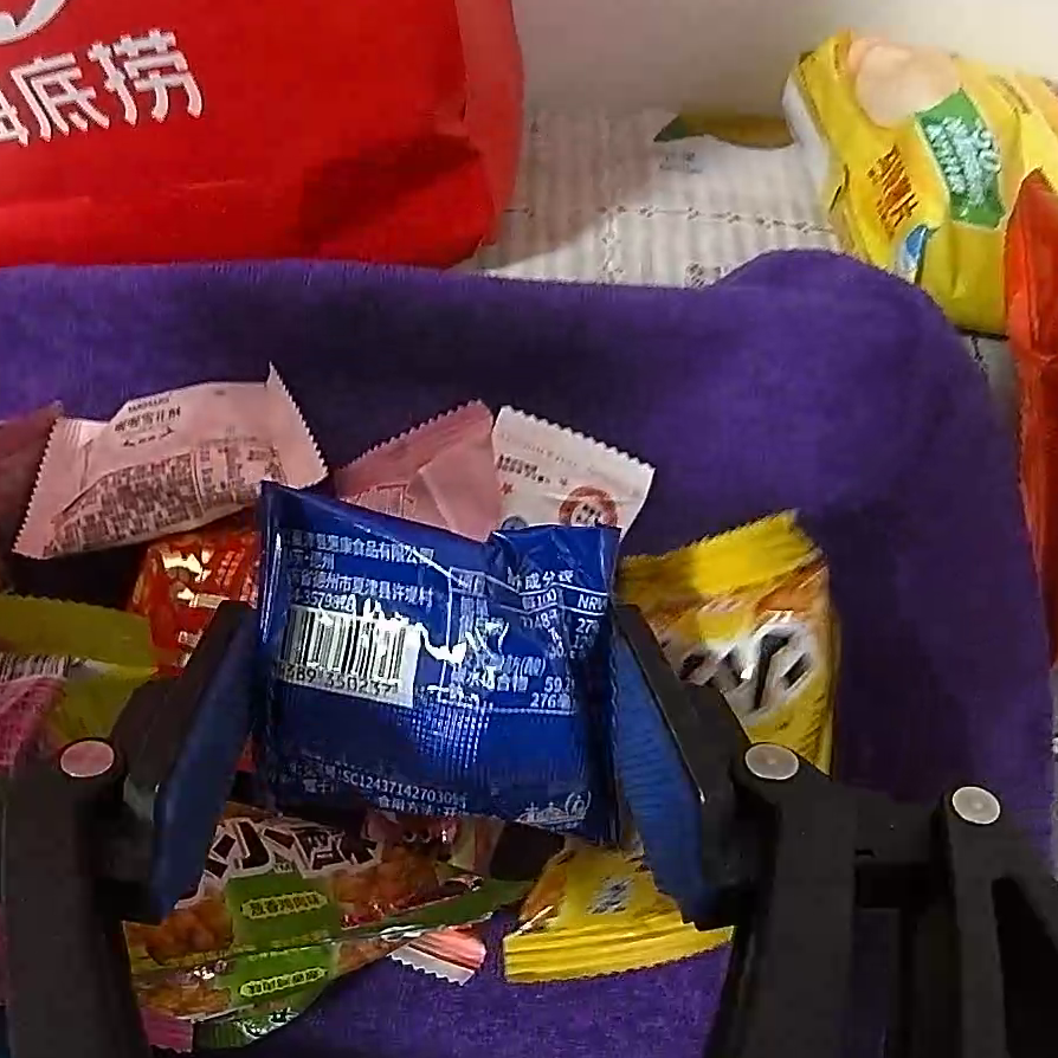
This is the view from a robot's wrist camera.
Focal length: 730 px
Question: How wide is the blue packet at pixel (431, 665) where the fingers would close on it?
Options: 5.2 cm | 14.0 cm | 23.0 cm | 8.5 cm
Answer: 5.2 cm

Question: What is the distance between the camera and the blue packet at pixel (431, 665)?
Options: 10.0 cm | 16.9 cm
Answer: 10.0 cm

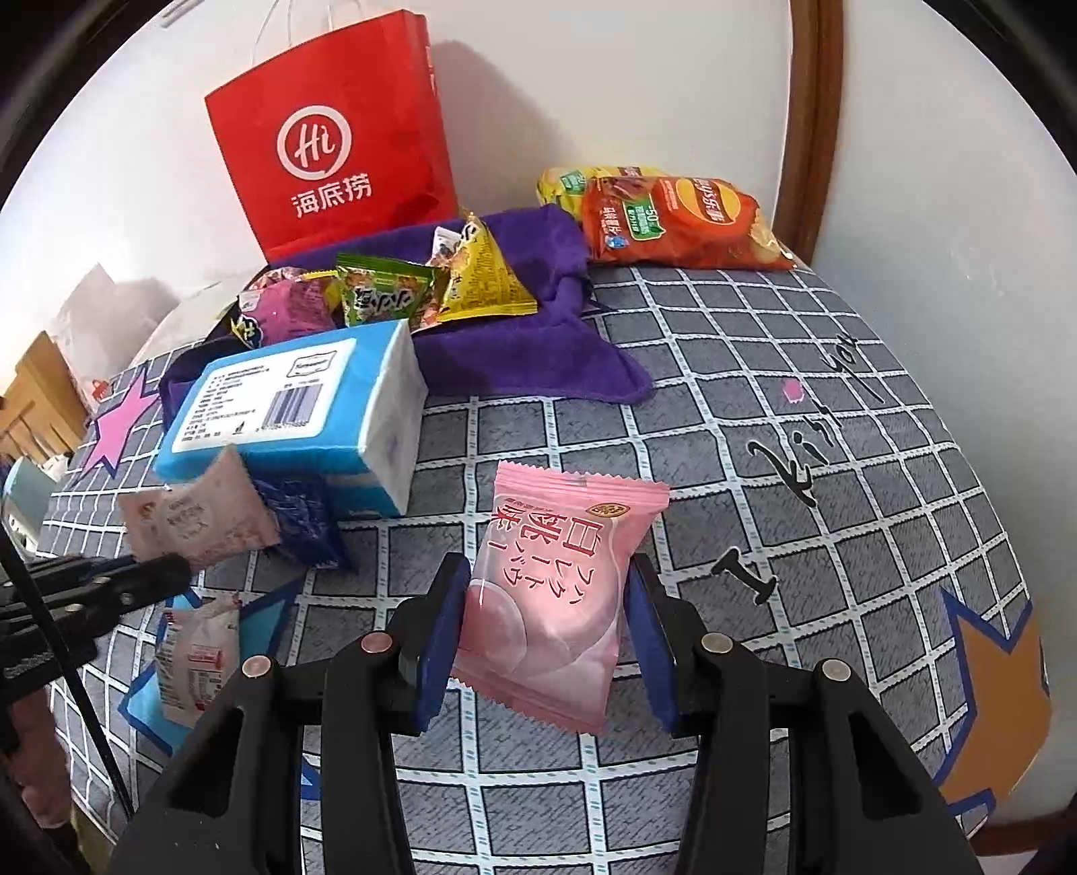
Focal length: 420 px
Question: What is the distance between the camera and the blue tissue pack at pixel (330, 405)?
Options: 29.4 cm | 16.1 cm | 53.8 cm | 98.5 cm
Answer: 16.1 cm

